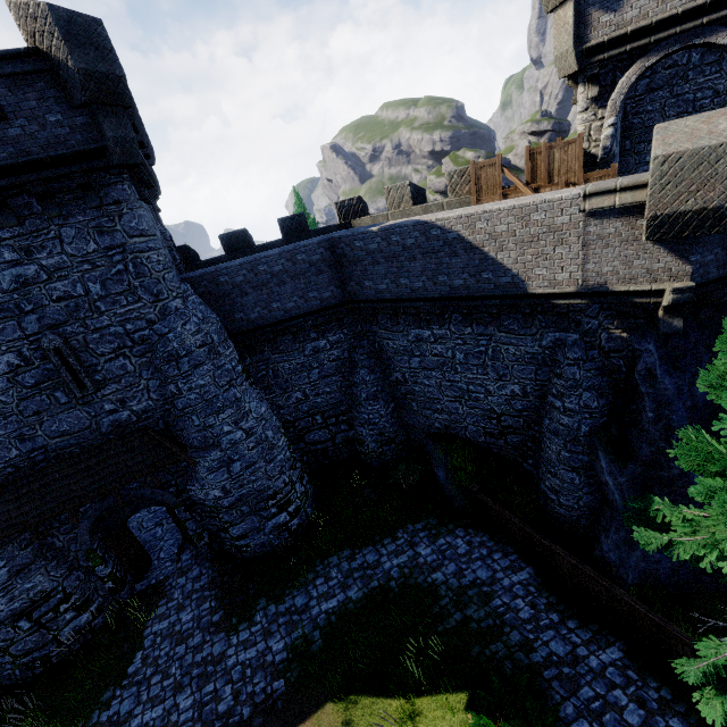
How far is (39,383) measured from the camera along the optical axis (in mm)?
10914

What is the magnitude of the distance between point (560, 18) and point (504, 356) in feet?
33.4

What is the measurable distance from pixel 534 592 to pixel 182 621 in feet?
38.8

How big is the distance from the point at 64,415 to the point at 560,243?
1555cm

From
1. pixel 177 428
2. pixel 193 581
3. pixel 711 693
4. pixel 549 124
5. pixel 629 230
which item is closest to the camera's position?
pixel 711 693

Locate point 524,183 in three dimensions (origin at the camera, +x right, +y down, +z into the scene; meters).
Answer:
(5.54, -6.20, 12.52)

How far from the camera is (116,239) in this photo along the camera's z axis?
1062 centimetres

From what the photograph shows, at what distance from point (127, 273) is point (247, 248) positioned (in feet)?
23.8

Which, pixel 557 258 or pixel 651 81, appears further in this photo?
pixel 651 81

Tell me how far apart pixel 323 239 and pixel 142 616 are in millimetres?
15486

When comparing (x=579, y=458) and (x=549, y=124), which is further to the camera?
(x=549, y=124)

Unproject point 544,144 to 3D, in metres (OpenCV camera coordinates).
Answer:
(6.00, -7.24, 12.03)

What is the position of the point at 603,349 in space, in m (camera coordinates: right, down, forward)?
(7.20, -0.43, 10.89)

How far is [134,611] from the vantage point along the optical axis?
13602 mm

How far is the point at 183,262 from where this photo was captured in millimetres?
17156

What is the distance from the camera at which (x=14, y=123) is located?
8.72 m

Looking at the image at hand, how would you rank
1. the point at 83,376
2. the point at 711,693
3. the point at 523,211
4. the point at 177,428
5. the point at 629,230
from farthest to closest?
the point at 177,428
the point at 83,376
the point at 523,211
the point at 629,230
the point at 711,693

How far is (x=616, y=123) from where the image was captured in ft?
36.8

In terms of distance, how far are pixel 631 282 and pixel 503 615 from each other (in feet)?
31.5

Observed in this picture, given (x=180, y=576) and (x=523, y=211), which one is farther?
(x=180, y=576)

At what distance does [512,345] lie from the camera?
1244 cm

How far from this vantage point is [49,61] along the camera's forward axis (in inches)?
339

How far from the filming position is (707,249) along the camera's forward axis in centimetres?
842
